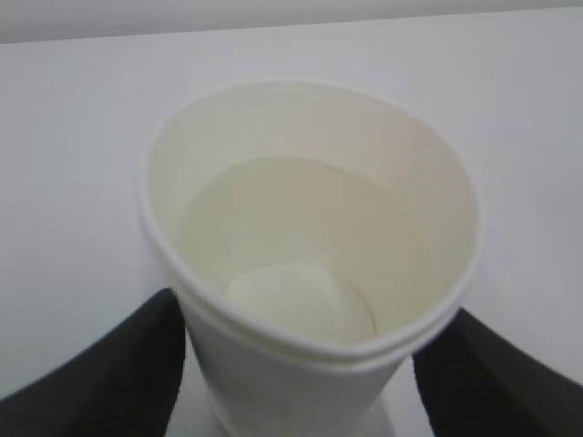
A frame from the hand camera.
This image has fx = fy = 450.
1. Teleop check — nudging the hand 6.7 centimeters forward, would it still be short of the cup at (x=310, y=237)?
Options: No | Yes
No
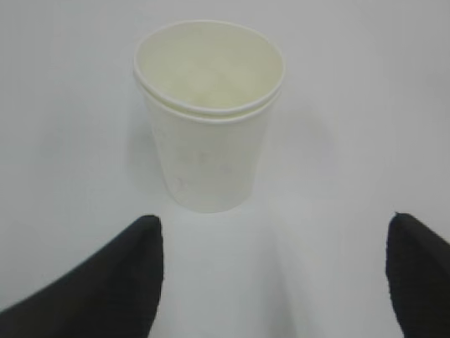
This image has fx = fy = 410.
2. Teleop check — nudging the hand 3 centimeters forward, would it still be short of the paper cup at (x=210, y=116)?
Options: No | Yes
Yes
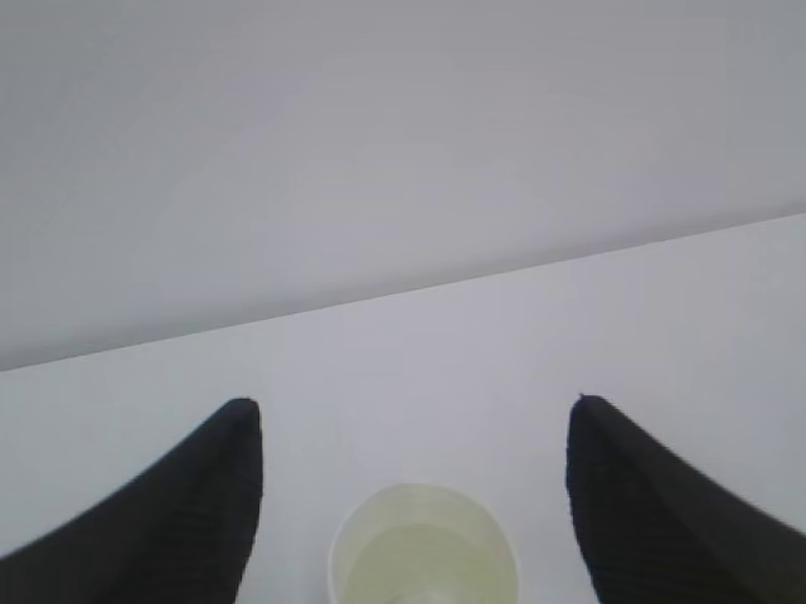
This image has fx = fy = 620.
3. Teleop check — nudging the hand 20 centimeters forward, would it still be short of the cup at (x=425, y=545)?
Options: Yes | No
No
